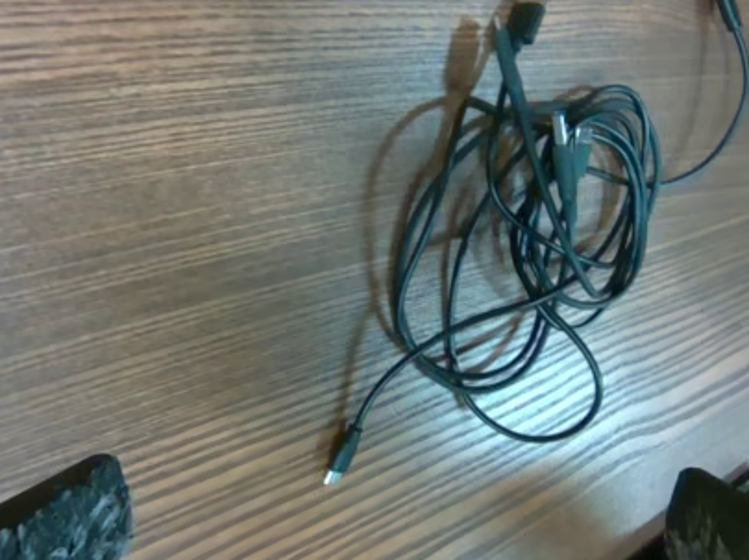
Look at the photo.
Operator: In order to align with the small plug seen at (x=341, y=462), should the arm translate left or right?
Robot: left
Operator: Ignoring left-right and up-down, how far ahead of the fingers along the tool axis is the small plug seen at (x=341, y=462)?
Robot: 5.0 inches
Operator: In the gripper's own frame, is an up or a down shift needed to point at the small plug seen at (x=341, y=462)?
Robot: down
